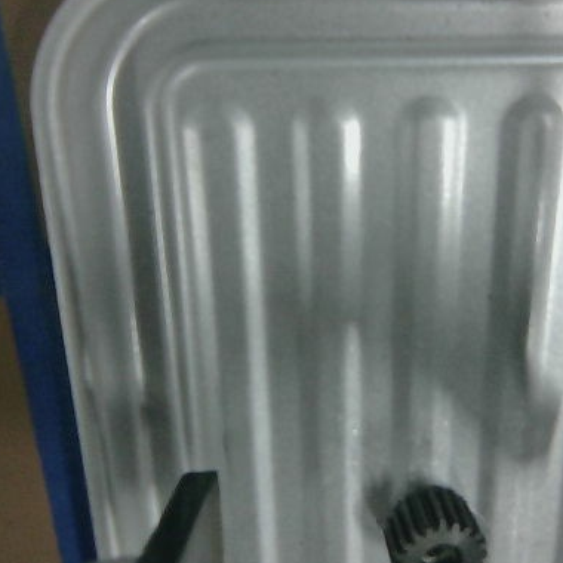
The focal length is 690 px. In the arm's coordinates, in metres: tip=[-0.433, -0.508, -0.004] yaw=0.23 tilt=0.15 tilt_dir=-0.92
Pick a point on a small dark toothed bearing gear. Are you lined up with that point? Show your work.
Small dark toothed bearing gear: at (436, 545)
Going straight down, the gripper lands at: (406, 489)
Error right in the image ≈ 0.006 m
Error up in the image ≈ -0.011 m
Image right, in the arm's axes = (cos(yaw), sin(yaw)) = (cos(0.23), sin(0.23)) = (0.974, 0.228)
Image up, in the arm's axes = (-sin(yaw), cos(yaw)) = (-0.228, 0.974)
Move = error right × image right + error up × image up = 0.006 × (0.974, 0.228) + (-0.011) × (-0.228, 0.974) = (0.008, -0.009) m
Goal = tip + move = (-0.433, -0.508) + (0.008, -0.009) = (-0.425, -0.517) m
Length of the move = √(0.008² + (-0.009)²) = 0.012 m
Lined up (within 0.02 m)? 0.012 < 0.02, so yes
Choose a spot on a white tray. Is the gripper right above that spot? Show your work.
White tray: at (460, 215)
Going straight down, the gripper lands at: (406, 489)
Error right in the image ≈ 0.011 m
Error up in the image ≈ 0.065 m
Image right, in the arm's axes = (cos(yaw), sin(yaw)) = (cos(0.23), sin(0.23)) = (0.974, 0.228)
Image up, in the arm's axes = (-sin(yaw), cos(yaw)) = (-0.228, 0.974)
Move = error right × image right + error up × image up = 0.011 × (0.974, 0.228) + 0.065 × (-0.228, 0.974) = (-0.004, 0.066) m
Goal = tip + move = (-0.433, -0.508) + (-0.004, 0.066) = (-0.437, -0.442) m
Length of the move = √((-0.004)² + 0.066²) = 0.066 m
Lined up (within 0.02 m)? 0.066 ≥ 0.02, so no
